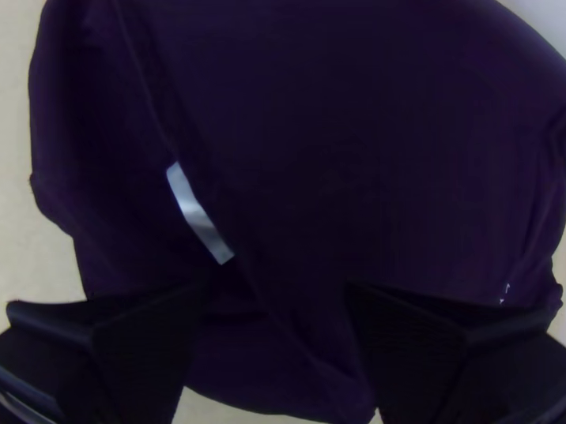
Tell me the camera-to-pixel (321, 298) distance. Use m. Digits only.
0.148
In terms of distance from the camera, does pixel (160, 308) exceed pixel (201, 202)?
No
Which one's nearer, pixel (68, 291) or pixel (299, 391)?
pixel (68, 291)
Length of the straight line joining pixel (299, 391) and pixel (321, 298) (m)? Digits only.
0.068
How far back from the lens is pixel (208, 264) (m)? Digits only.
0.131
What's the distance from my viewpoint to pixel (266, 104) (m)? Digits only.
0.130
